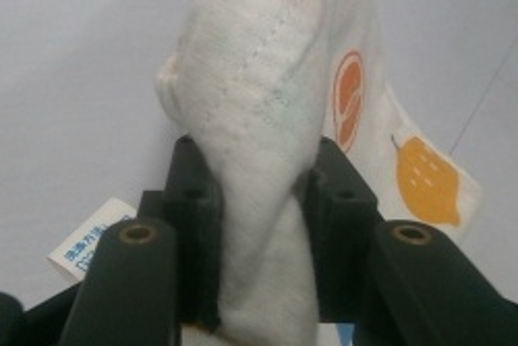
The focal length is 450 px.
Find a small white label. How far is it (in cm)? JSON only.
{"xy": [71, 255], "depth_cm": 13.2}
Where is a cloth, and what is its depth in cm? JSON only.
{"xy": [270, 81], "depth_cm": 9.1}
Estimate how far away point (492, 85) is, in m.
0.203
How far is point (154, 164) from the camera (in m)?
0.152
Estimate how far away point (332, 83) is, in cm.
12.3
